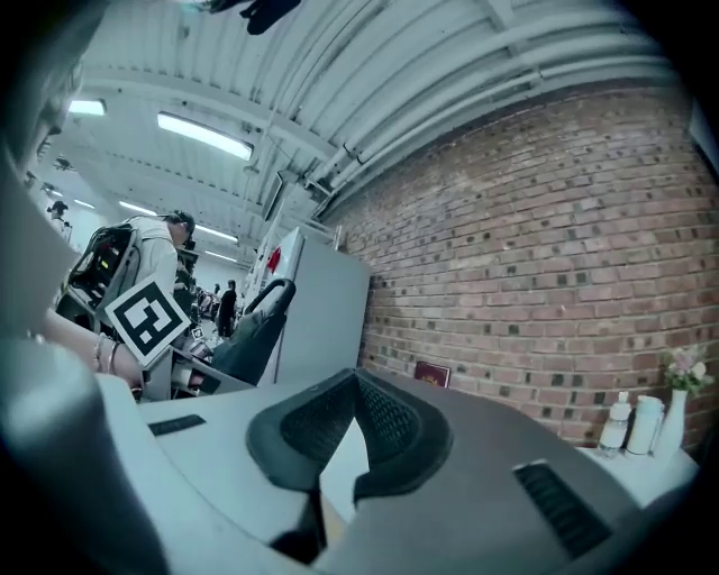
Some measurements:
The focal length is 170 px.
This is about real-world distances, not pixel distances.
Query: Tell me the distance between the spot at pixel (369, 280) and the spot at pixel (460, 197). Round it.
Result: Just about 0.75 meters.
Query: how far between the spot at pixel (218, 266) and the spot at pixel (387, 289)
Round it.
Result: Somewhere around 5.50 meters.
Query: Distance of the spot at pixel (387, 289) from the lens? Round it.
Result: 1.08 meters.
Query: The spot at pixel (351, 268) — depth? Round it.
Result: 1.03 meters from the camera.
